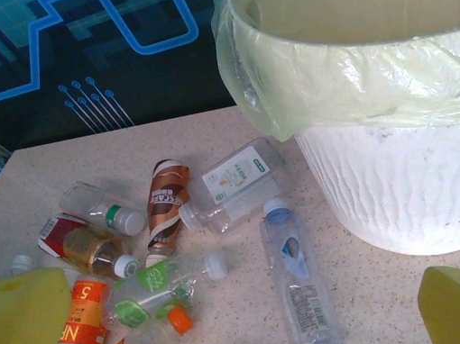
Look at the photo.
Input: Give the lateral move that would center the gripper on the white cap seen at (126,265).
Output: 153 millimeters to the left
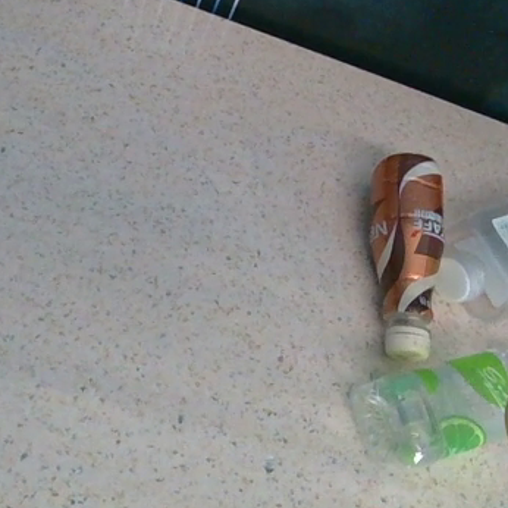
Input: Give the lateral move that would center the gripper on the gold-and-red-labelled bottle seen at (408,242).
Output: 141 millimeters to the right
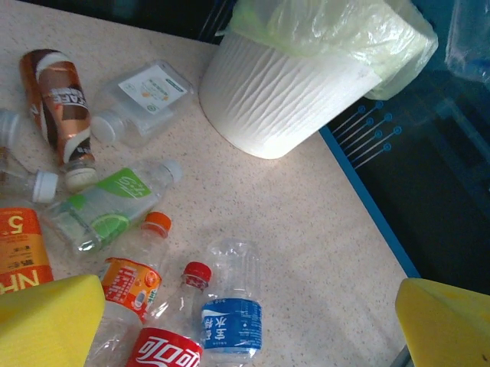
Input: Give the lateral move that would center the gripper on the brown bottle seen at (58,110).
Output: 206 millimeters to the left
